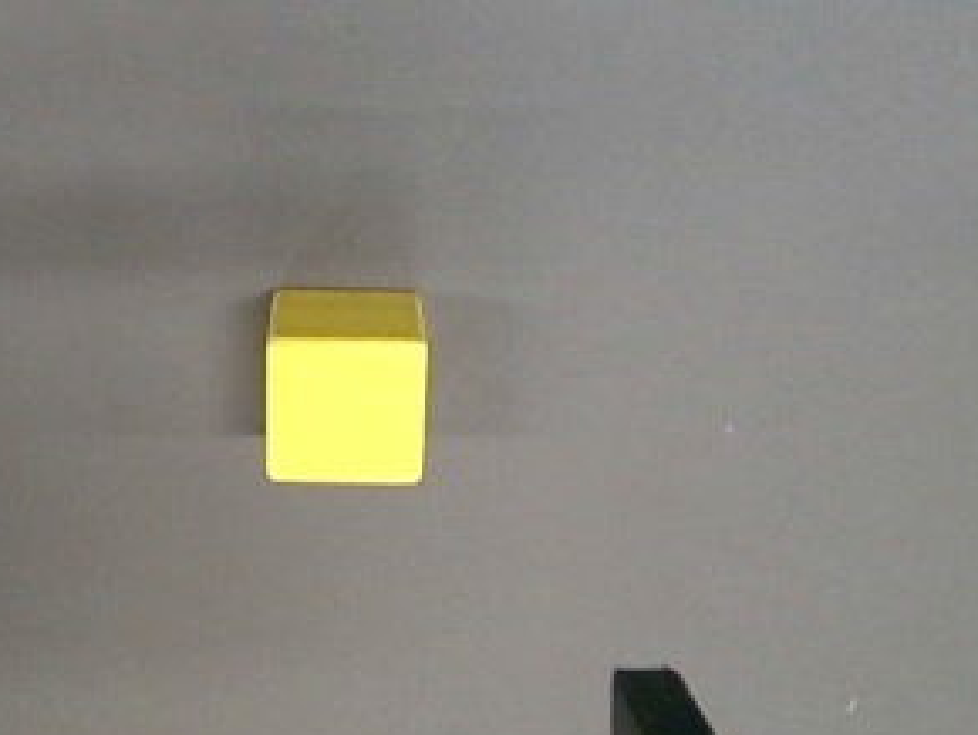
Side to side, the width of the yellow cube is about 49 mm.
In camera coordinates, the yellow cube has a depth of 404 mm.
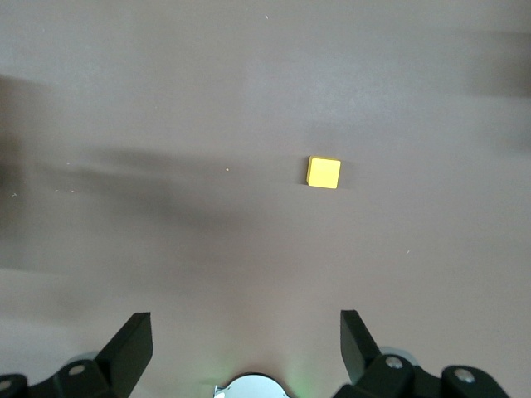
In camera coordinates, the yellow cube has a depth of 554 mm.
